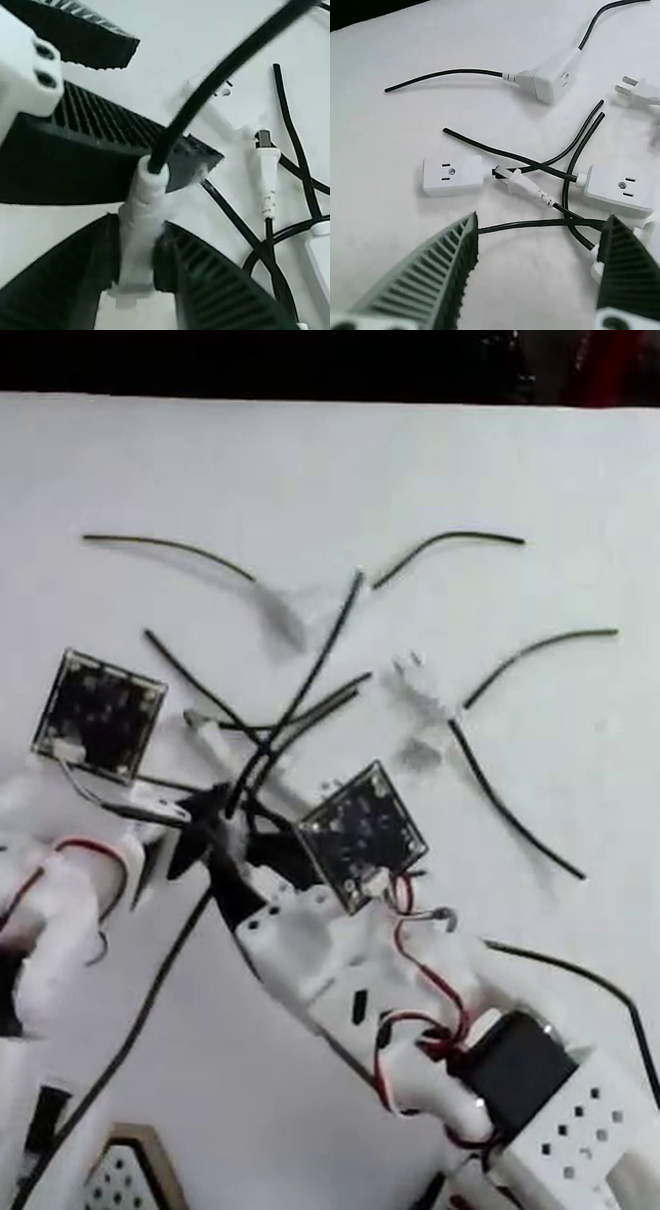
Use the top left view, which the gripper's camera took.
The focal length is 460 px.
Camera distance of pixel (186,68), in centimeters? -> 31.9 cm
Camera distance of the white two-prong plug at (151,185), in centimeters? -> 10.5 cm
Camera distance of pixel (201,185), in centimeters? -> 26.2 cm
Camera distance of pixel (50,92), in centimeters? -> 8.6 cm
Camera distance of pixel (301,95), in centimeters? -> 29.8 cm
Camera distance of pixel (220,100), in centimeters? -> 27.5 cm
